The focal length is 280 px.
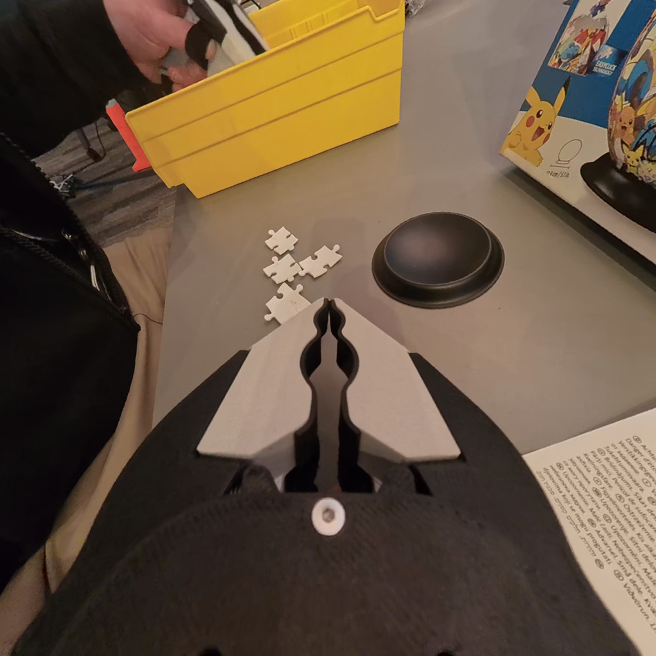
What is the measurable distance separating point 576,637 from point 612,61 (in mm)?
248

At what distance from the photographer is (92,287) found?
233 mm

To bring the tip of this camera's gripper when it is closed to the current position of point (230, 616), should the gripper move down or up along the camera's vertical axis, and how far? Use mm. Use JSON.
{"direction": "down", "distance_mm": 56}

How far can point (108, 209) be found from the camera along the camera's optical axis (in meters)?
2.171

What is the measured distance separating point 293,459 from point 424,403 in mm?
39

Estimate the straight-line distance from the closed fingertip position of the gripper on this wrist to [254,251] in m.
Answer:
0.151

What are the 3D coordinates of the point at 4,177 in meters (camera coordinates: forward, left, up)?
(0.212, 0.250, 0.116)

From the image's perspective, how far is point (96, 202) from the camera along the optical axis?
230.2cm

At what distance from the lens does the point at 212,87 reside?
25.6cm

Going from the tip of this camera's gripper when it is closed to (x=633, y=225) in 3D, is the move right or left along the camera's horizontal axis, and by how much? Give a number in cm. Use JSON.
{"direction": "right", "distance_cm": 16.9}

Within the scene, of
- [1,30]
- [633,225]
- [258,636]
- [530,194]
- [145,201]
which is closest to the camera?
[258,636]

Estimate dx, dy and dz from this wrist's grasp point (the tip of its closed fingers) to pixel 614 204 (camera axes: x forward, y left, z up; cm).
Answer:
(0.6, -16.5, 5.6)

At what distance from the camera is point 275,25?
37.0cm

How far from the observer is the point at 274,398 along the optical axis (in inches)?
3.06

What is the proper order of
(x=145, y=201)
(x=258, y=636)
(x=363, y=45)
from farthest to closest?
(x=145, y=201) → (x=363, y=45) → (x=258, y=636)

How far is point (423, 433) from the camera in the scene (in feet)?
0.226

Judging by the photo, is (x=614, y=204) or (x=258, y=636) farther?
(x=614, y=204)

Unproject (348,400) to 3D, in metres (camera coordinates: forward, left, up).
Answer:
(0.078, -0.006, -0.020)

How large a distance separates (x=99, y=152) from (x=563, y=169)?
406.1cm

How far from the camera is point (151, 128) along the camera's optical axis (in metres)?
0.274

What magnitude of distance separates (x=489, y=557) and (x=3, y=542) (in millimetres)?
250

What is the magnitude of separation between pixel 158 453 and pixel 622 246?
0.858 ft

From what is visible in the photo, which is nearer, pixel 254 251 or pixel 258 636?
pixel 258 636

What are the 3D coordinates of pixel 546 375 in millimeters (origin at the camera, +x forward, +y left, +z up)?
(147, -117, -25)

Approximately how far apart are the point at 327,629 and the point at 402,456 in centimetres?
3.3

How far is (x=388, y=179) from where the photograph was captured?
0.894ft

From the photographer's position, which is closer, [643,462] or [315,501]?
[315,501]
